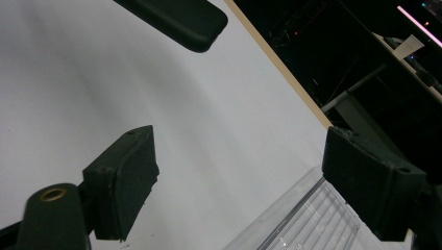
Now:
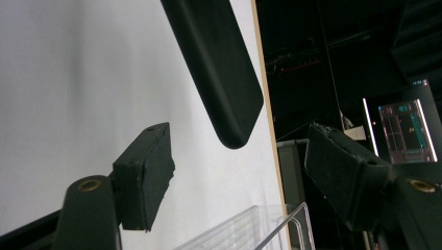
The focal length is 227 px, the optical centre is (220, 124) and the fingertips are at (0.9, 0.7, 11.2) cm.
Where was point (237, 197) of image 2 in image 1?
[288, 168]
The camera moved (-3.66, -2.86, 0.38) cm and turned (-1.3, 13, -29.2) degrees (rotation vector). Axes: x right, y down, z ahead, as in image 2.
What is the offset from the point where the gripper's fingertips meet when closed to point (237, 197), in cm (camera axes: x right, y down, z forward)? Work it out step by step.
In image 1: (288, 168)
Lens distortion: small
With the camera's turn undone = (288, 168) rotated by (1.3, -13, 29.2) degrees = (209, 176)
Parallax in x = 209 - 237 = -28 px
Pixels from centre = 209 - 220 = -11 px
Depth = (focal length * move right - pixels from centre * move ahead) / parallax = (227 * (-3.66) - (-11) * 0.38) / (-28) = (-830.82 - (-4.18)) / (-28) = -826.64 / (-28) = 29.5 cm
Right of the camera = (x - centre x) * depth / focal length = (237 - 220) * 29.5 / 227 = 2.2 cm
Down from the camera = (y - centre y) * depth / focal length = (197 - 124) * 29.5 / 227 = 9.5 cm
From the fingertips = (right, down, depth) - fingertips = (2.2, 9.5, 29.5) - (0.9, 0.7, 11.2) = (1.3, 8.8, 18.3) cm
Between the fingers? no
